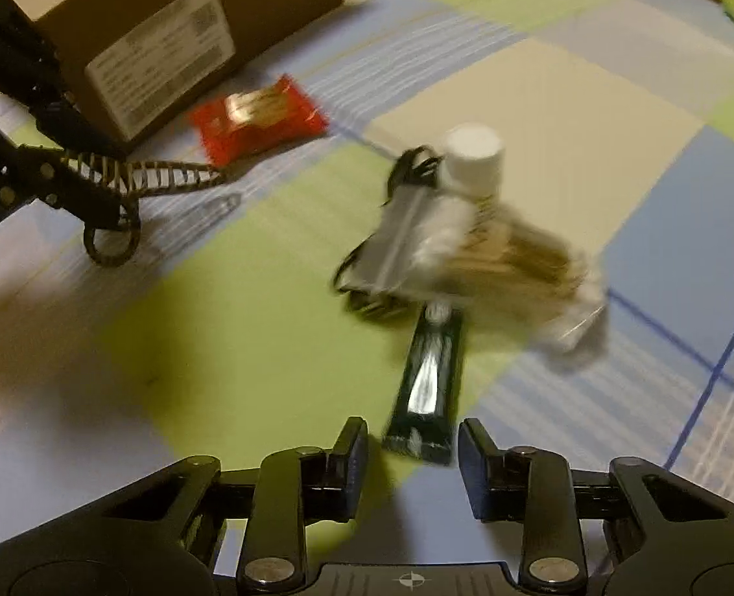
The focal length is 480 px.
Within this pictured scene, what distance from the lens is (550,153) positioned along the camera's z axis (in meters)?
0.24

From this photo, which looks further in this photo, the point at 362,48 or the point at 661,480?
the point at 362,48

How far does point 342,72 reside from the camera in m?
0.29

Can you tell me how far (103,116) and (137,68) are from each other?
0.04m

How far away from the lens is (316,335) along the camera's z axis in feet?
0.64

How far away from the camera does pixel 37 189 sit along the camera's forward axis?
144mm

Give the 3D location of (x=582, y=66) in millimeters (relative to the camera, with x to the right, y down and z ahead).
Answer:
(145, -162, 281)

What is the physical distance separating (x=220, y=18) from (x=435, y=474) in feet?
0.98

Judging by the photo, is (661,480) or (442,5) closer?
(661,480)

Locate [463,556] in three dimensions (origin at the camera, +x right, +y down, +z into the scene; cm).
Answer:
(3.1, 8.6, 14.3)

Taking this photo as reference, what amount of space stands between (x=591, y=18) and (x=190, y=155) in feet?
1.08

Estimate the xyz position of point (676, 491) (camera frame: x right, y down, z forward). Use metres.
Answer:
(0.055, 0.035, 0.069)

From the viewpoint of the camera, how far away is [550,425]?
0.16 metres

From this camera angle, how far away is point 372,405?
0.18m

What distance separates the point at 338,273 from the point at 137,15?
0.20 meters

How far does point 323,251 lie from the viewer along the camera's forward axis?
21.7 centimetres

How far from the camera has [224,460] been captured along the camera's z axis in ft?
0.56

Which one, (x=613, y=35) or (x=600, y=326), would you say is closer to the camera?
(x=600, y=326)

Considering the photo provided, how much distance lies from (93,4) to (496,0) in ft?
1.02

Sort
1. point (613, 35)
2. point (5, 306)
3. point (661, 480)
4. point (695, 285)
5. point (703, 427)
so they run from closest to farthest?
point (661, 480) < point (703, 427) < point (695, 285) < point (5, 306) < point (613, 35)

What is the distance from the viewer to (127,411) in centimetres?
18.4

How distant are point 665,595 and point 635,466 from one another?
0.04m

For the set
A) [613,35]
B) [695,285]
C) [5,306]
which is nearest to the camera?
[695,285]
